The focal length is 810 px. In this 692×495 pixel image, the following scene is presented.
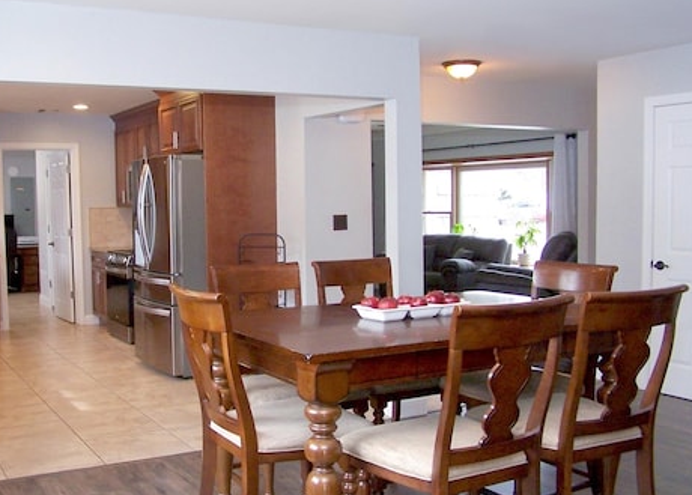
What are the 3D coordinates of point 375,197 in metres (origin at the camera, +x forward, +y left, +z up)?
(10.97, -0.39, 0.67)

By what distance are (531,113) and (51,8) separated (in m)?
4.43

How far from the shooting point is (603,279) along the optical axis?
3.49 metres

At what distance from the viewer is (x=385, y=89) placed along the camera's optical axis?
4.73m

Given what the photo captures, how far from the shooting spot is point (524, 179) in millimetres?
10035

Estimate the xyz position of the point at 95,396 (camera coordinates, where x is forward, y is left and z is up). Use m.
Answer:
(5.38, 1.69, -1.01)

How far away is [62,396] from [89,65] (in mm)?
2516

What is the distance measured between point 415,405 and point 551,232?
16.1ft

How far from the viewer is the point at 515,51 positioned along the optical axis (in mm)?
5304

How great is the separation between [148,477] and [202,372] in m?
1.41

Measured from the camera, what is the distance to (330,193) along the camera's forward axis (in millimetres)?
6207

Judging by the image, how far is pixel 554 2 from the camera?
13.1 feet

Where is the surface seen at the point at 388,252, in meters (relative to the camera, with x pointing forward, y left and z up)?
(4.82, -0.25, -0.03)

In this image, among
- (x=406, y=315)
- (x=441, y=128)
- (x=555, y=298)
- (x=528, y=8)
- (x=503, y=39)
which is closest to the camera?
(x=555, y=298)

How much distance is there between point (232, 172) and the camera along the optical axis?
19.8 ft

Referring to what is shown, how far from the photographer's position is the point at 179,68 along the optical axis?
4.07 metres

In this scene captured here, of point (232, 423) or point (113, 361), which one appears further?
point (113, 361)

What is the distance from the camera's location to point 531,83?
274 inches

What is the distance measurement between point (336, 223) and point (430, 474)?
4.04 metres

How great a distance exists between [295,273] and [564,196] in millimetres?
5791

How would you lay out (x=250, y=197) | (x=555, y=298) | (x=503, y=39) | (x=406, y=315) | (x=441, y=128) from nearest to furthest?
(x=555, y=298), (x=406, y=315), (x=503, y=39), (x=250, y=197), (x=441, y=128)

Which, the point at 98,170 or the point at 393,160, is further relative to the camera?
the point at 98,170
